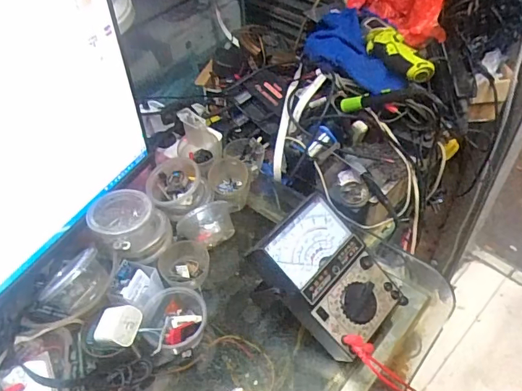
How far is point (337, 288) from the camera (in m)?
0.507
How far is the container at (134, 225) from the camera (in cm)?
58.7
